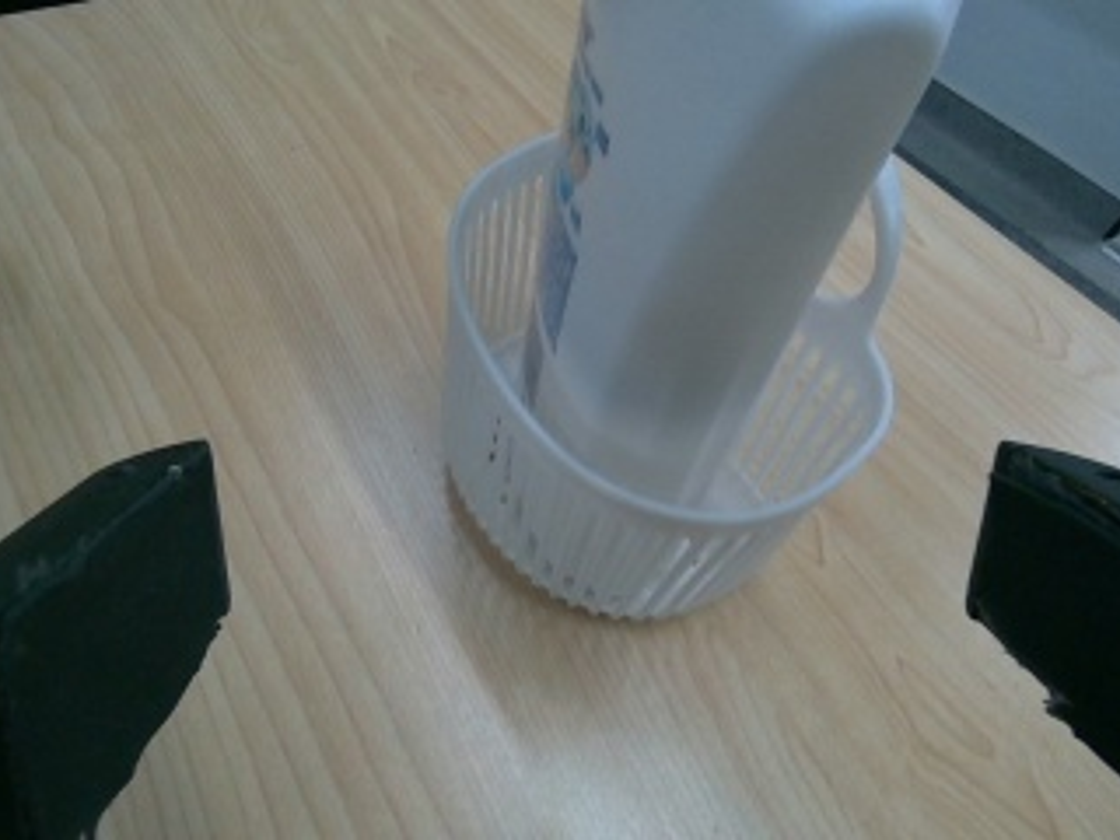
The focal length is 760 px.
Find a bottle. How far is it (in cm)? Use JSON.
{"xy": [743, 99], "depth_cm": 11.3}
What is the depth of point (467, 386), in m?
0.209
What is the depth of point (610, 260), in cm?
15.4
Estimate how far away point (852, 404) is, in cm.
19.9
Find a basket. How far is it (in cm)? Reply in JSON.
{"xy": [628, 554], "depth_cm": 19.6}
